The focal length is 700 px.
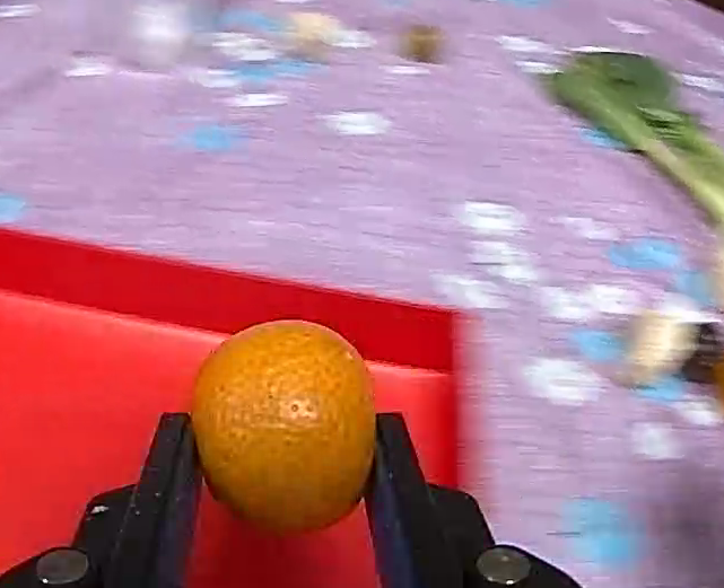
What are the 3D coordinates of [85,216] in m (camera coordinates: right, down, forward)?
(-0.114, -0.032, 0.269)

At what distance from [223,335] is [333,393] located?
5.39 inches

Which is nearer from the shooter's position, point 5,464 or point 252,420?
point 252,420

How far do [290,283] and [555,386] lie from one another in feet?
0.361

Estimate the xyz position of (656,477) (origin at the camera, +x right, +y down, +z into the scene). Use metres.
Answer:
(0.110, 0.068, 0.234)

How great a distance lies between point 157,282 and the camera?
0.222m

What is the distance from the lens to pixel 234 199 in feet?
0.962

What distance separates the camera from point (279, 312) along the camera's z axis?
0.227 metres

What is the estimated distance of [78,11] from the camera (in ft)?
1.252

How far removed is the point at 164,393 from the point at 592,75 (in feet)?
1.091

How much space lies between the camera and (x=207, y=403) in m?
0.105

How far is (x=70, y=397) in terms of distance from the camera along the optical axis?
208 millimetres

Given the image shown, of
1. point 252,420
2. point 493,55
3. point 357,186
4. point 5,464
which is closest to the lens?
point 252,420

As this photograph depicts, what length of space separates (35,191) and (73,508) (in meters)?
0.151

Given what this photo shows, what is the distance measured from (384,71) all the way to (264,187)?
5.59 inches

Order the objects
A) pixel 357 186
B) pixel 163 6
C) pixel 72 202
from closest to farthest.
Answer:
1. pixel 72 202
2. pixel 357 186
3. pixel 163 6

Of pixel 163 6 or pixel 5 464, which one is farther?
pixel 163 6

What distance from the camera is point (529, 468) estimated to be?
0.751 feet

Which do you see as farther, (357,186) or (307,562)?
(357,186)

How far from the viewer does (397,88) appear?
0.388 meters

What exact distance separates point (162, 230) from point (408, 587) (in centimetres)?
21.6

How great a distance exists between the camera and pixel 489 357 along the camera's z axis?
10.25 inches

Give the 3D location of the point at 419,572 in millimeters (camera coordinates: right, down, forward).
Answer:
(8, 35, 82)
